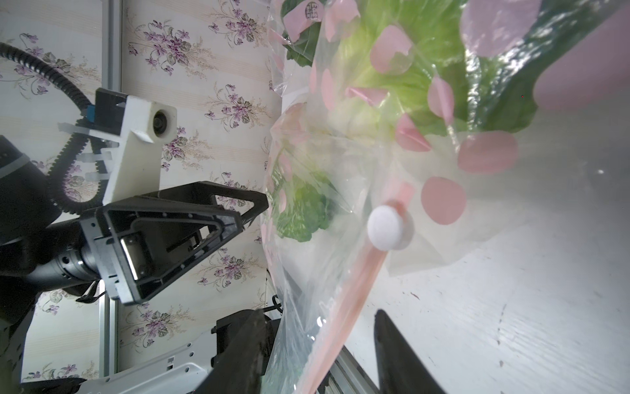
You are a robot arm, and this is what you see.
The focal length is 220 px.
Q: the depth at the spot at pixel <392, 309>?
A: Estimated at 23 cm.
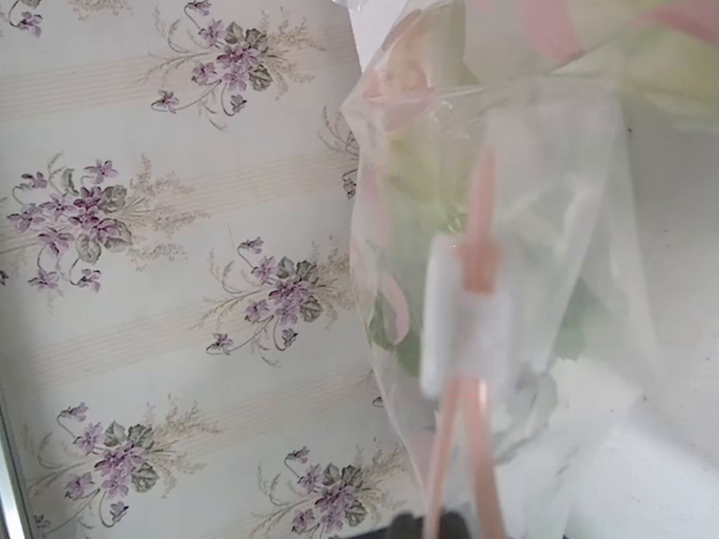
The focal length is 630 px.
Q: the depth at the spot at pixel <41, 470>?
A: Estimated at 63 cm.
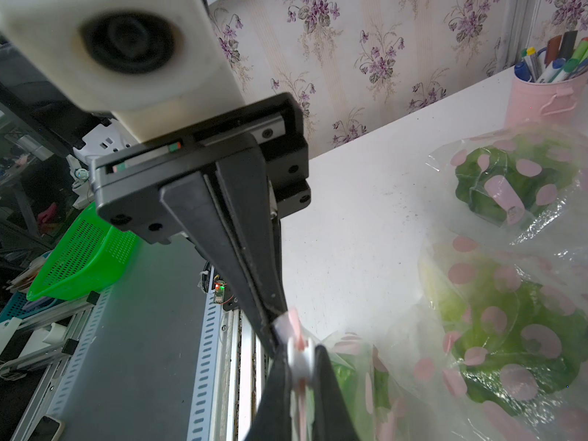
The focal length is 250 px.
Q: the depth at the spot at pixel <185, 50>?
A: Estimated at 7 cm.
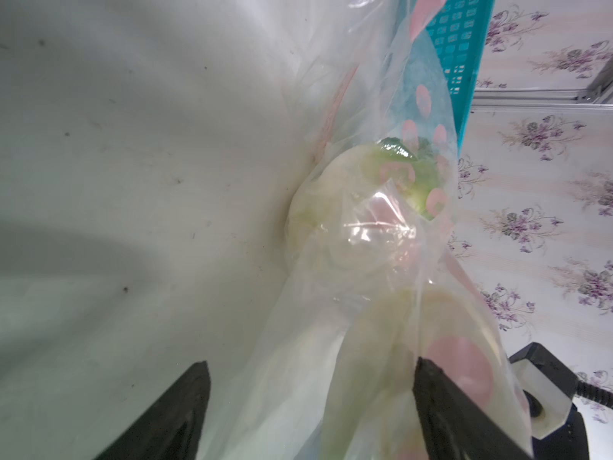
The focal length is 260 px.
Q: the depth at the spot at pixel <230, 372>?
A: Estimated at 18 cm.
